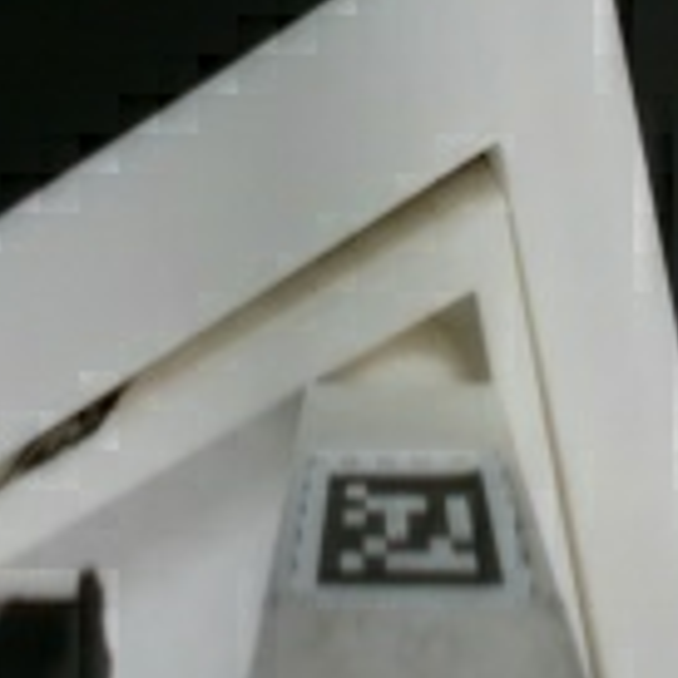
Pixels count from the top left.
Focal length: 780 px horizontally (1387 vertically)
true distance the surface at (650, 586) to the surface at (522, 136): 1.8 in
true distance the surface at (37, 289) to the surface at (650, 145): 4.3 in
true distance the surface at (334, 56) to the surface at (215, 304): 1.2 in
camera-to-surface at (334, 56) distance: 4.8 in
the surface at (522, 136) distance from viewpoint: 4.7 in
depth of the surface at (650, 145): 5.7 in
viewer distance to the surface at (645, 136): 5.7 in
